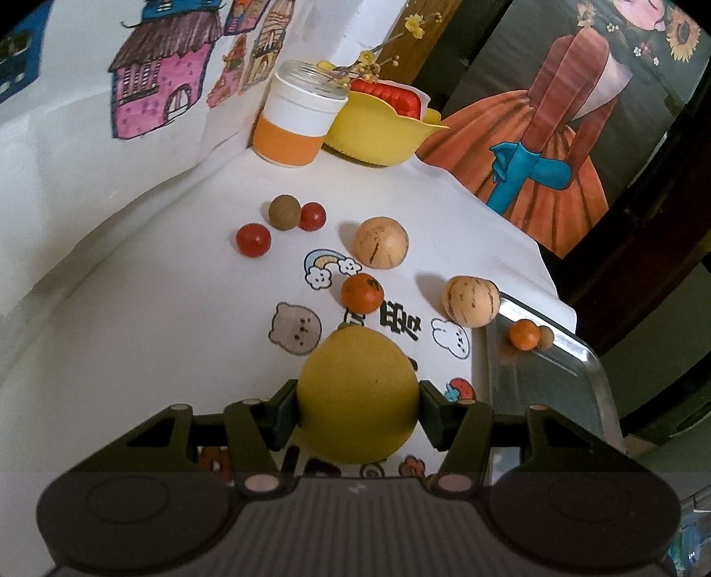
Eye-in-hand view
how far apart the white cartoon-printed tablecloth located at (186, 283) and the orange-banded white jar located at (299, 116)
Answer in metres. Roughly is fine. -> Straight line: 0.21 m.
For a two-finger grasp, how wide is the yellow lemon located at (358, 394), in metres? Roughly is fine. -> About 0.05 m, judging by the image.
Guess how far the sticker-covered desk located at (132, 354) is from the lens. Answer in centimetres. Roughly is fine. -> Around 14 cm.
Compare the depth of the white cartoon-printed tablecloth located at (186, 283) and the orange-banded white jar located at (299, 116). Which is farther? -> Farther: the orange-banded white jar
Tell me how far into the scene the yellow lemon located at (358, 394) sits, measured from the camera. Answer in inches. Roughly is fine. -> Maybe 5 in.
